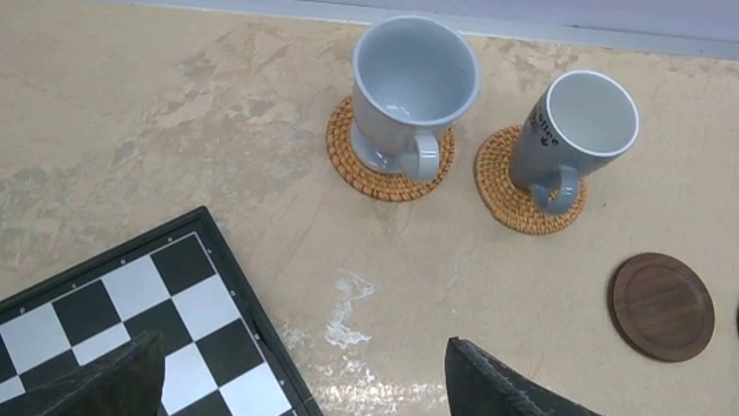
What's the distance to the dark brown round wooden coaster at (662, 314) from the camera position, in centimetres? 42.6 cm
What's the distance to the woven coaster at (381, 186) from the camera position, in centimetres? 43.2 cm
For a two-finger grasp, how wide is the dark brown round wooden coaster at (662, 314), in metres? 0.090 m
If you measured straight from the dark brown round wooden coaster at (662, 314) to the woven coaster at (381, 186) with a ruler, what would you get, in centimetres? 24.8 cm
